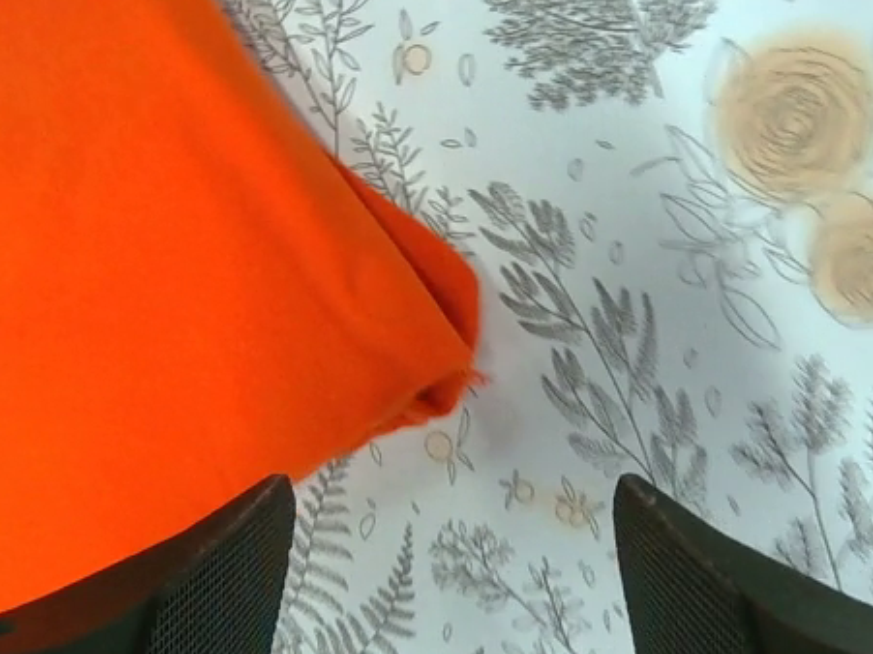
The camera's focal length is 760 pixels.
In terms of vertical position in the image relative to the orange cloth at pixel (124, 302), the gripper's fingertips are further down.
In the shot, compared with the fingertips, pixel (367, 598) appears lower.
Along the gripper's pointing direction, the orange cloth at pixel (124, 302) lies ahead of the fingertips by 7.0 centimeters.
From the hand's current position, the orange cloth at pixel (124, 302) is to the left.
